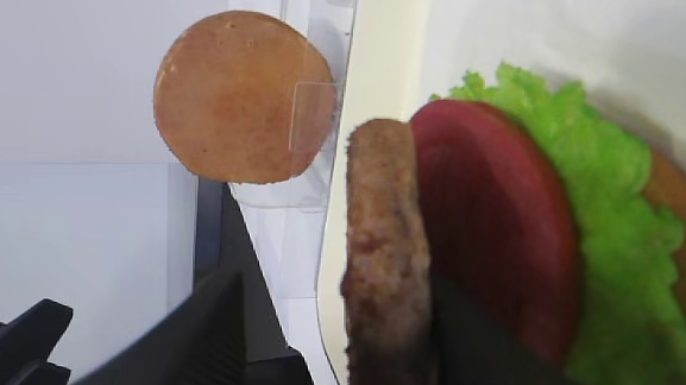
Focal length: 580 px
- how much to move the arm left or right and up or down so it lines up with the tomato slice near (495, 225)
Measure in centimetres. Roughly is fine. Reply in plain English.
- Lining the jaws up with the tomato slice near (495, 225) requires a translation of 4 centimeters right and 1 centimeter up.
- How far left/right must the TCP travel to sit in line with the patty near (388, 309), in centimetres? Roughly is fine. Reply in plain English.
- To line the gripper up with the patty near (388, 309), it needs to move 1 centimeter right.
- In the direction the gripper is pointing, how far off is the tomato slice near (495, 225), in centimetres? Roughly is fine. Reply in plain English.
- The remaining forward travel before the fingers are even with the tomato slice near (495, 225) is 2 centimeters.
